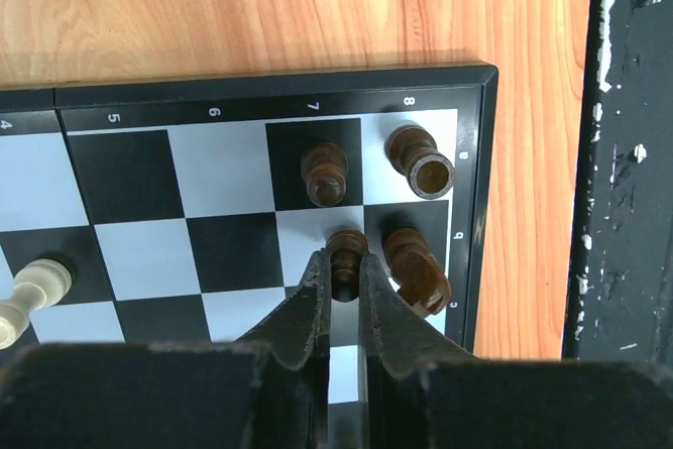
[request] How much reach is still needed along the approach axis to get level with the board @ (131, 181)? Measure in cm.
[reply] 1.9 cm
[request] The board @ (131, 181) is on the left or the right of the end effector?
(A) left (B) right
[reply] A
